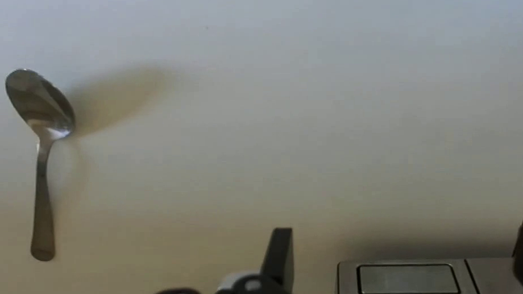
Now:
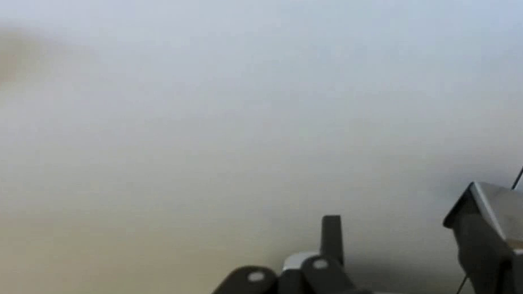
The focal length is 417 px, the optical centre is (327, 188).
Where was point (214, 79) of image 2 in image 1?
[295, 88]
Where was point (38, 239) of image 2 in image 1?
[153, 240]
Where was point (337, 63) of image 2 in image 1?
[388, 66]
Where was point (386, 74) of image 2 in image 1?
[426, 70]
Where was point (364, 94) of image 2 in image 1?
[410, 88]
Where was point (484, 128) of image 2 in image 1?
[511, 107]
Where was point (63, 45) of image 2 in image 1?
[187, 74]
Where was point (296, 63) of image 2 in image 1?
[356, 70]
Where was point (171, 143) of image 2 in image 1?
[261, 145]
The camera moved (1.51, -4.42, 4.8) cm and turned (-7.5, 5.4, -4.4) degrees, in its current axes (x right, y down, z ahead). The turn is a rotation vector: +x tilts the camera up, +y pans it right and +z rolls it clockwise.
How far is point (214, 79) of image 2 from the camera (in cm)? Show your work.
In image 1: (295, 88)
Lens distortion: small
Without the rotation = (295, 88) rotated by (7.5, -5.4, 4.4) degrees = (263, 23)
Parallax in y = 23 - 79 = -56 px
Pixels from centre = 23 - 188 = -165 px
Depth = (focal length * move down - pixels from centre * move ahead) / parallax = (417 * (-4.42) - (-165) * 4.8) / (-56) = (-1843.14 - (-792)) / (-56) = -1051.14 / (-56) = 18.8 cm
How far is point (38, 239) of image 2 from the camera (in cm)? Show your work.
In image 1: (153, 240)
Lens distortion: small
Without the rotation = (153, 240) rotated by (7.5, -5.4, 4.4) degrees = (104, 171)
Parallax in y = 171 - 239 = -68 px
Pixels from centre = 171 - 188 = -17 px
Depth = (focal length * move down - pixels from centre * move ahead) / parallax = (417 * (-4.42) - (-17) * 4.8) / (-68) = (-1843.14 - (-81.6)) / (-68) = -1761.54 / (-68) = 25.9 cm
